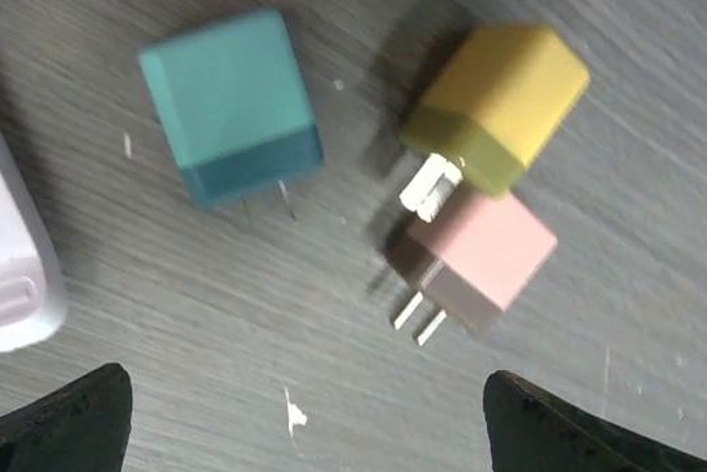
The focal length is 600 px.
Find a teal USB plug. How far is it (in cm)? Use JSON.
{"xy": [224, 81], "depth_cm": 15.7}
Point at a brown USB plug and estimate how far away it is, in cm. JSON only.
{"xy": [468, 259], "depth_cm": 19.8}
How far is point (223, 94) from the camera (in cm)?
15.8
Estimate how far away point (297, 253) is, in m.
0.212
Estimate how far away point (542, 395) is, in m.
0.116
